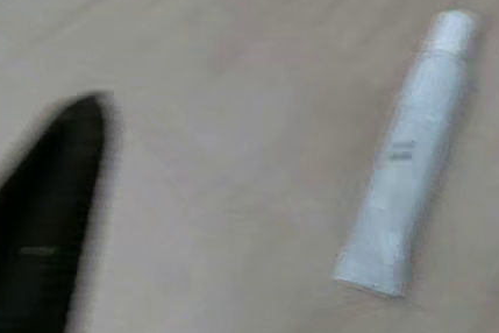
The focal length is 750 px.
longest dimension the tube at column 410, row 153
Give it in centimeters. 7.4 cm
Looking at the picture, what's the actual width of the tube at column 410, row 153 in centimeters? 1.6 cm
